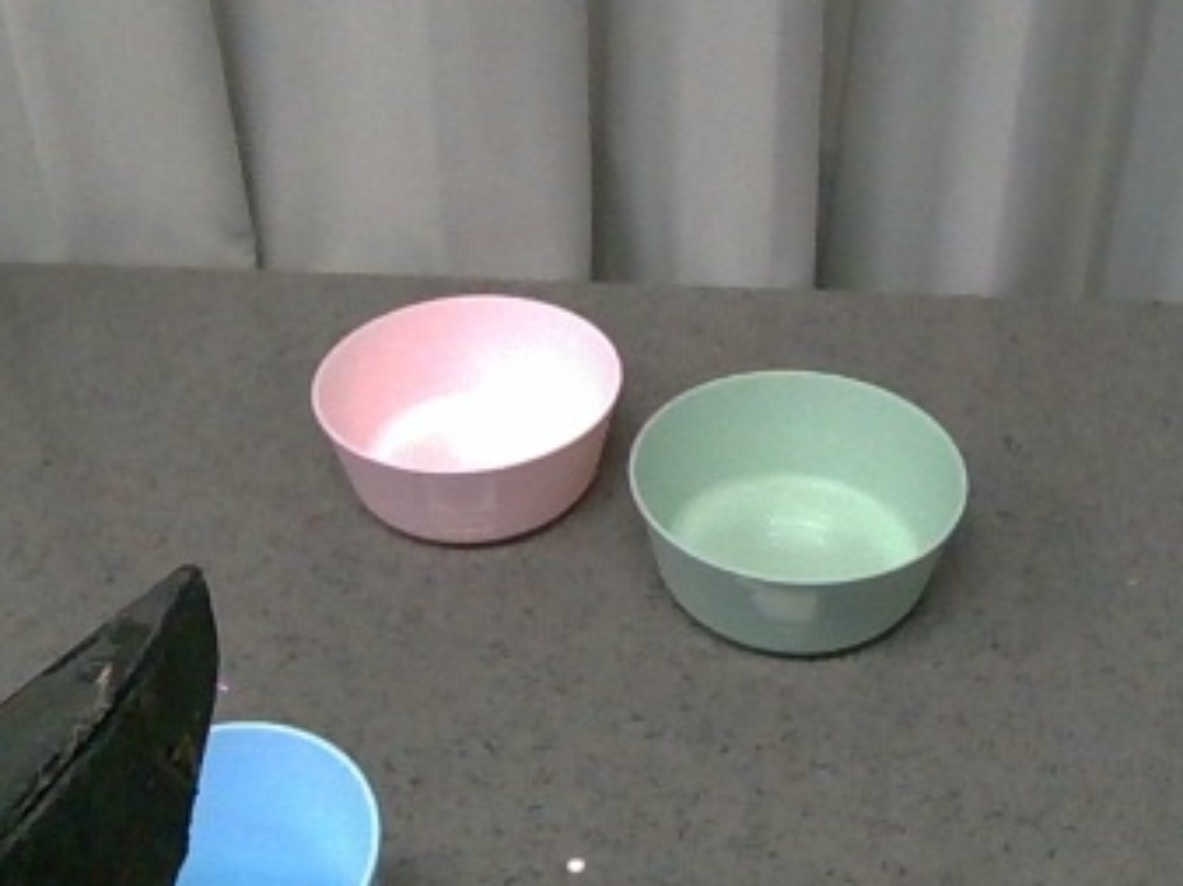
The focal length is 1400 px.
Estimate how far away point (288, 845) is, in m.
0.36
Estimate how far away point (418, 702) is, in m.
0.46
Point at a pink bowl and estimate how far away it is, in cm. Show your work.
Pixel: (460, 407)
Edges: (316, 418), (607, 418)
Size in pixels = 607 - 316 = 291 px
Real size ≈ 11.5 cm
Depth = focal length * real size / size in pixels = 1400 * 11.5 / 291 = 55.3 cm
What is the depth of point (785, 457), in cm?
54.9
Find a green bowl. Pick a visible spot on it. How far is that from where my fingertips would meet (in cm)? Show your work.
Where the fingertips would meet: at (755, 606), depth ≈ 10.0 cm
Green bowl: at (803, 495), depth ≈ 54.4 cm
Forward = object depth - fingertip depth = 54.4 - 10.0 = 44.4 cm
Right of the fingertips ≈ 5.3 cm
Down from the fingertips ≈ 5.6 cm
Total distance = sqrt(forward^2 + right^2 + down^2) = sqrt(44.4^2 + 5.3^2 + 5.6^2) = 45.1 cm
